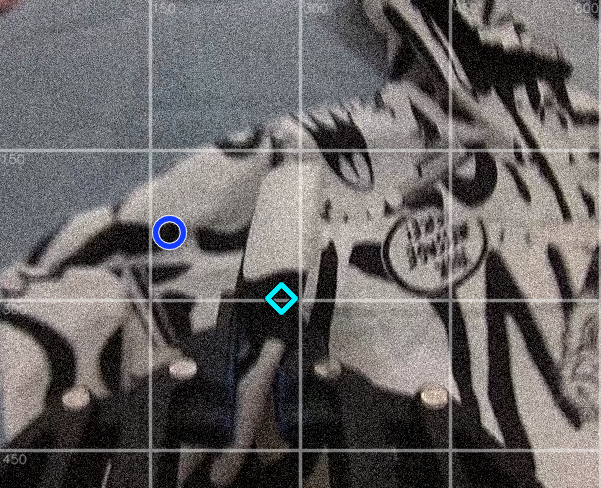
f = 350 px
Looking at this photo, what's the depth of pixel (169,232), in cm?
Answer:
17.1
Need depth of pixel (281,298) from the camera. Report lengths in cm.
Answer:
11.4
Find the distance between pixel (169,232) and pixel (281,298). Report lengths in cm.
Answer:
8.8
